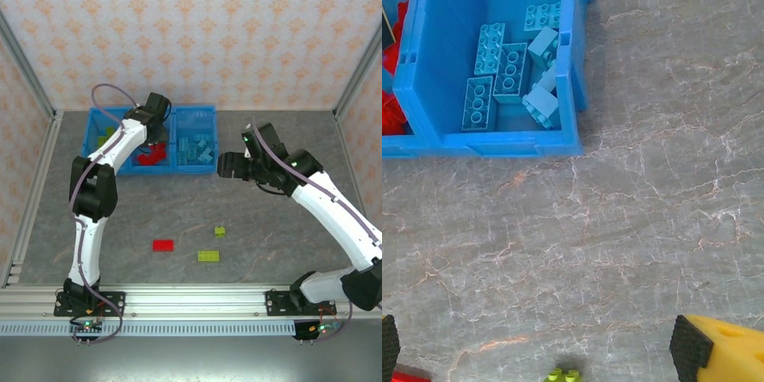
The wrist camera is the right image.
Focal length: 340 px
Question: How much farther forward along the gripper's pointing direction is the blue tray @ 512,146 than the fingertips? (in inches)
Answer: 10.0 inches

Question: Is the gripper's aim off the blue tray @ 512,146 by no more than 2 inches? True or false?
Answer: true

